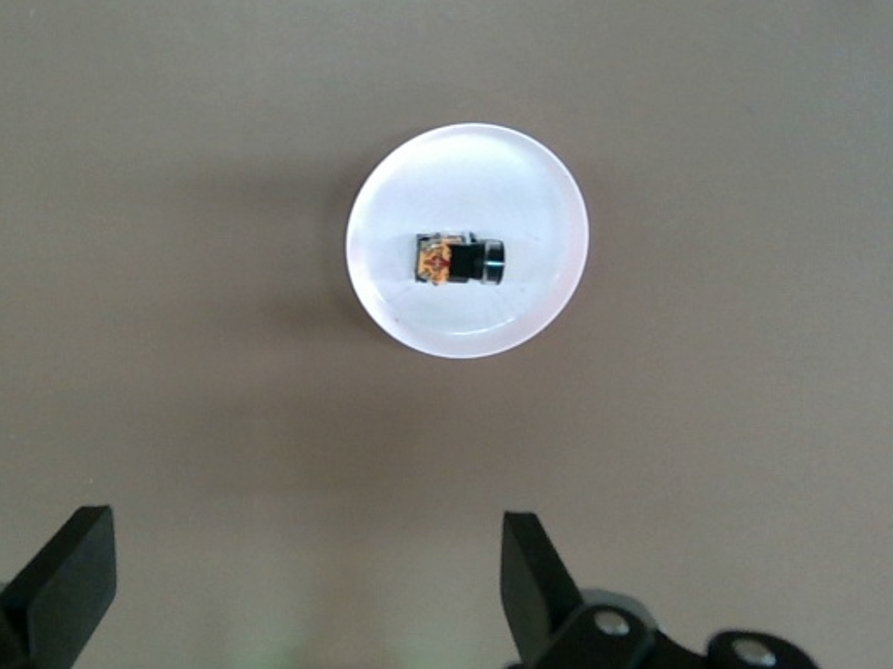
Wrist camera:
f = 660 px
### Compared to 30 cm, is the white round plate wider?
No.

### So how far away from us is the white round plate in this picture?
50.4 cm.

